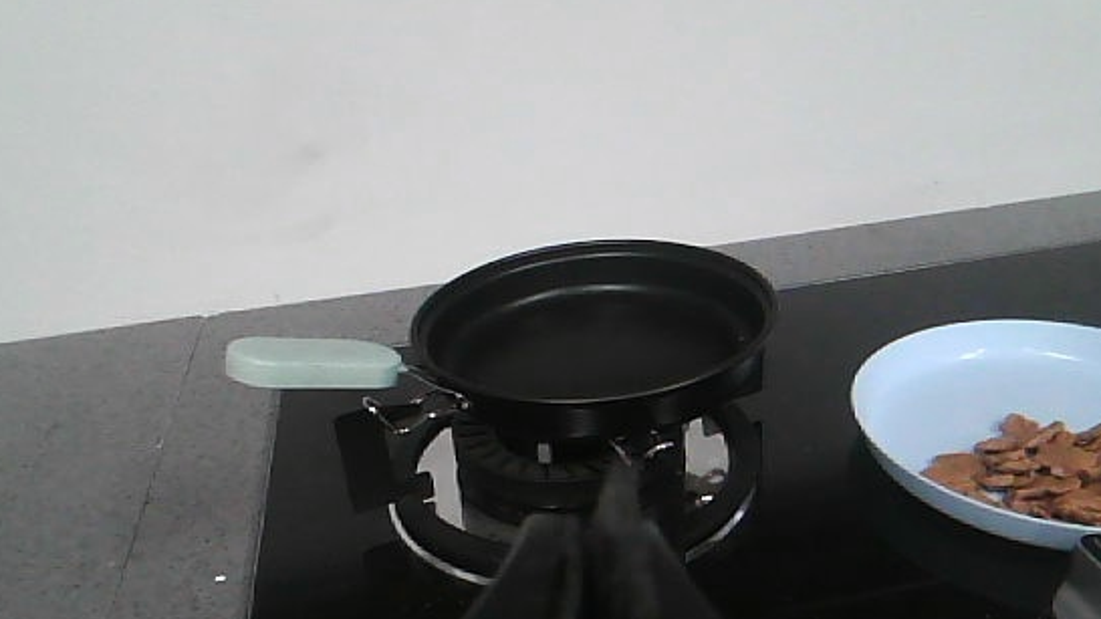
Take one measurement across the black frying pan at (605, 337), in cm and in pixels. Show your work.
True size: about 22.0 cm
Opposite edges: (239, 378), (772, 319)
Size in the image = sqrt((772 - 239)^2 + (378 - 319)^2) = 536 px
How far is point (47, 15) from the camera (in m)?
0.579
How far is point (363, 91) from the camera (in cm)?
63.9
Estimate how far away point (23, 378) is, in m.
0.617
